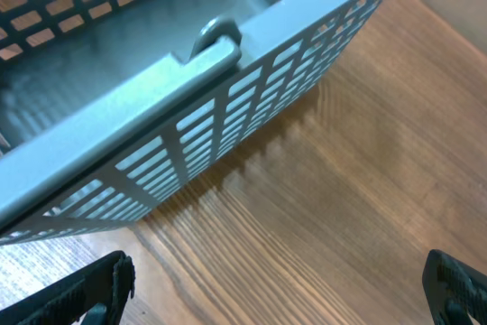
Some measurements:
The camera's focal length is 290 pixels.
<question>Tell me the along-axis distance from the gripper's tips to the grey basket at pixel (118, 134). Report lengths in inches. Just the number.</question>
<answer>0.3</answer>
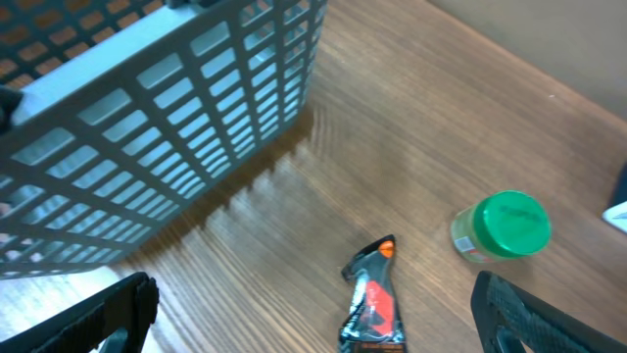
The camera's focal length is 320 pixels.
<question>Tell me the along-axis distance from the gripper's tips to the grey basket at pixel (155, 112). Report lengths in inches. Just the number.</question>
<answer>5.2</answer>
